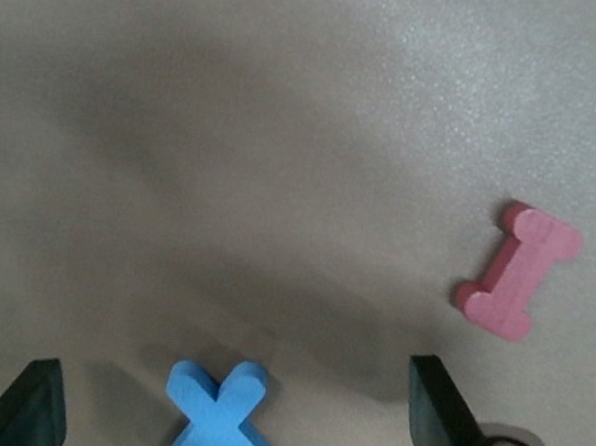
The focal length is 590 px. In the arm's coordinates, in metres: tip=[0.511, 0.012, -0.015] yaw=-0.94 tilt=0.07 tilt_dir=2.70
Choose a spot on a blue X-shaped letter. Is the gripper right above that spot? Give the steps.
Blue X-shaped letter: at (217, 408)
Spot straight below the gripper: (238, 366)
Offset right in the picture ≈ -0.003 m
Offset up in the picture ≈ -0.003 m
Picture right, in the arm's axes = (cos(yaw), sin(yaw)) = (cos(-0.94), sin(-0.94)) = (0.590, -0.808)
Picture up, in the arm's axes = (-sin(yaw), cos(yaw)) = (0.808, 0.590)
Move = offset right × picture right + offset up × picture up = -0.003 × (0.590, -0.808) + (-0.003) × (0.808, 0.590) = (-0.004, 0.001) m
Goal = tip + move = (0.511, 0.012) + (-0.004, 0.001) = (0.507, 0.013) m
Length of the move = √((-0.004)² + 0.001²) = 0.004 m
Lined up (within 0.02 m)? 0.004 < 0.02, so yes
